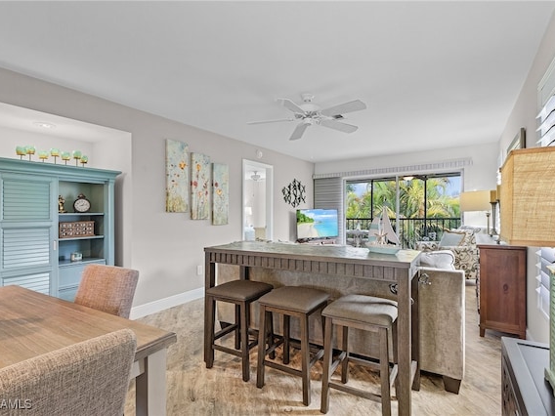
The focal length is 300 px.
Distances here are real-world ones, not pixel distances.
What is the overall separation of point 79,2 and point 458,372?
327 cm

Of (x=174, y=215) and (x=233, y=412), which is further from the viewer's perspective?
(x=174, y=215)

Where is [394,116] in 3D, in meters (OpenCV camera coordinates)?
(1.47, -1.15, 3.82)

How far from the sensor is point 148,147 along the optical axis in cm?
370

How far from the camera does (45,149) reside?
3634 mm

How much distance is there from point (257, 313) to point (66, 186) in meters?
2.81

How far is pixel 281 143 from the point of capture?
5281 mm

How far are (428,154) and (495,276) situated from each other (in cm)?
377

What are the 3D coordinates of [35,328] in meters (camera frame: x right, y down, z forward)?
(-0.93, 0.46, 1.16)

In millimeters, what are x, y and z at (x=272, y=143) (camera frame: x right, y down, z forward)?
(-94, -1130, 5273)

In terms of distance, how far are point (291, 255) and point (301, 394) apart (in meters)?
0.93

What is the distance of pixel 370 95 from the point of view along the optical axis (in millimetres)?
3129

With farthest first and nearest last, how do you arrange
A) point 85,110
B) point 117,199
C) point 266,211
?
point 266,211 → point 117,199 → point 85,110

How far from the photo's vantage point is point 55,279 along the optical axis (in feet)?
10.3

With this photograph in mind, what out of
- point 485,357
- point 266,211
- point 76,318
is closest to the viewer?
point 76,318

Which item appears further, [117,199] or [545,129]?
[117,199]

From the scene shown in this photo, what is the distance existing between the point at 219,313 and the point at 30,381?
252 cm

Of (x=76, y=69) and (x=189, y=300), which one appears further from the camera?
(x=189, y=300)

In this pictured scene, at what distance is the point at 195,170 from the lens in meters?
4.27

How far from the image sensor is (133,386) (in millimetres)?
2198

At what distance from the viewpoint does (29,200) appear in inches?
116

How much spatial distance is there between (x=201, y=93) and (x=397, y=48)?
1.85 metres

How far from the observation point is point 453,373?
2024mm
